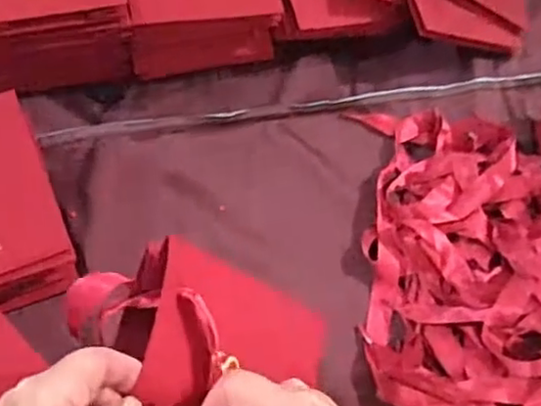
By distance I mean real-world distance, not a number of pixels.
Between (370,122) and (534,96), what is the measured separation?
17.4cm

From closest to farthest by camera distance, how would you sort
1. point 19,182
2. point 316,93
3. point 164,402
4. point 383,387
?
point 164,402
point 19,182
point 383,387
point 316,93

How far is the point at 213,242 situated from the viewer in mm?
595

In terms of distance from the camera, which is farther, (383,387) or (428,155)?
(428,155)

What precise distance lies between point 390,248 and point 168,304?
292 mm

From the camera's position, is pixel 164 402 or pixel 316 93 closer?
pixel 164 402

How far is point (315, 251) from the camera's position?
61.3 centimetres

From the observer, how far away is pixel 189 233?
1.941 ft

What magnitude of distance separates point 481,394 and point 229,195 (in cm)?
26.8

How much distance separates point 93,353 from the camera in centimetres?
31.9

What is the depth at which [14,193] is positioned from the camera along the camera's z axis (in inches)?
20.18

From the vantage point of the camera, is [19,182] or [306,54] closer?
[19,182]

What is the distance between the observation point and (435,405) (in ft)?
1.856

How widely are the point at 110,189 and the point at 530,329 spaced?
0.367m

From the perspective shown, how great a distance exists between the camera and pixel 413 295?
606 mm

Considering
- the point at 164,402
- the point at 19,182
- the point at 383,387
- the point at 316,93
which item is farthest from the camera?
the point at 316,93

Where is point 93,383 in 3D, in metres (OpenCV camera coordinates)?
(-0.086, 0.088, 0.313)

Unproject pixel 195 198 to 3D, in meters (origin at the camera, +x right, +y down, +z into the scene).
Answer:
(-0.070, -0.004, 0.606)

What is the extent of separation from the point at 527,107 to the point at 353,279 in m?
0.264

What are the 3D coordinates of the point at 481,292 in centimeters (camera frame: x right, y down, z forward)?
(17.4, 7.5, 58.0)

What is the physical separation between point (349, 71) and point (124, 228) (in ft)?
0.955

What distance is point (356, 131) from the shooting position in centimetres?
66.8

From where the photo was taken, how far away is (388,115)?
68.3 cm
